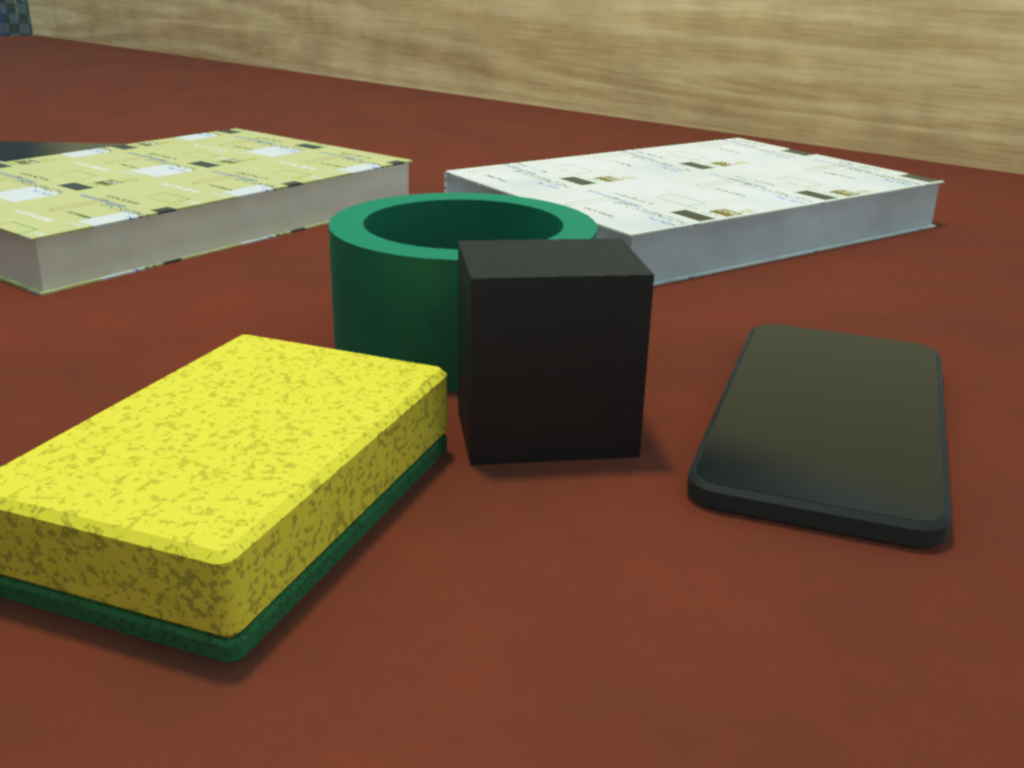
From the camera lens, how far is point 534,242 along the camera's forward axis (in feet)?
1.054

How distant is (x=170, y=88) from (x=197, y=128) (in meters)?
0.264

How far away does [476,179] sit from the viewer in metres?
0.560

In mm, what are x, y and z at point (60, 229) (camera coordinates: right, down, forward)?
(-199, -68, 449)

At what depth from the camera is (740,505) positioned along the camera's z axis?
28.1cm

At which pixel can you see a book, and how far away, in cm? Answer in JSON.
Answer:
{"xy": [173, 202], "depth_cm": 49.9}

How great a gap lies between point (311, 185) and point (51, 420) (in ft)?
0.845

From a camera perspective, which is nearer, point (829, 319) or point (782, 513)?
point (782, 513)

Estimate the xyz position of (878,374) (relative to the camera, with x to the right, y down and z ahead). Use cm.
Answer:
(13.0, -0.3, 36.1)

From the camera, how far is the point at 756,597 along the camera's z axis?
24.8cm

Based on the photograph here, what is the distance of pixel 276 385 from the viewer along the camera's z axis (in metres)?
0.290

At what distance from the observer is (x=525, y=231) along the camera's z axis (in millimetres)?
418

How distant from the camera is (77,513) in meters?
0.223

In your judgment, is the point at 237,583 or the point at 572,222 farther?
the point at 572,222

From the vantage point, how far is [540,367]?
299 mm

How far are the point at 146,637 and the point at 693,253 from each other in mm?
333

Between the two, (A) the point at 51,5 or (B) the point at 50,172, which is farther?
(A) the point at 51,5

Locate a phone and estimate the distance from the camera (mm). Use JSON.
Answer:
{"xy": [831, 437], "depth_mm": 313}

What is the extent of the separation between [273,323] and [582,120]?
22.95 inches
